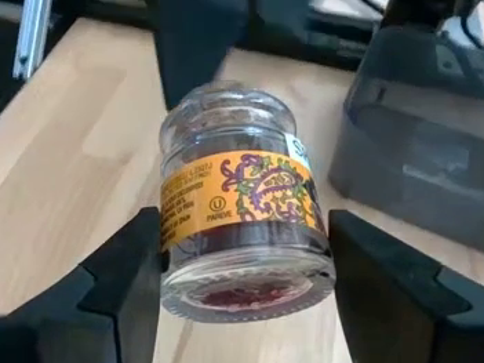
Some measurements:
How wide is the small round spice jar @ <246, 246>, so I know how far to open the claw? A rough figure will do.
approximately 4 cm
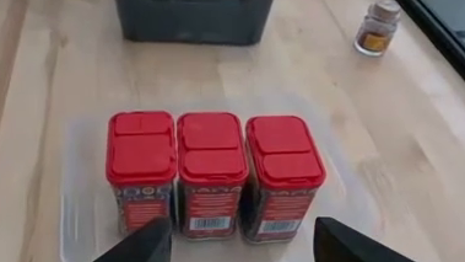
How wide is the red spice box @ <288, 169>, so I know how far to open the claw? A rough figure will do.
approximately 5 cm
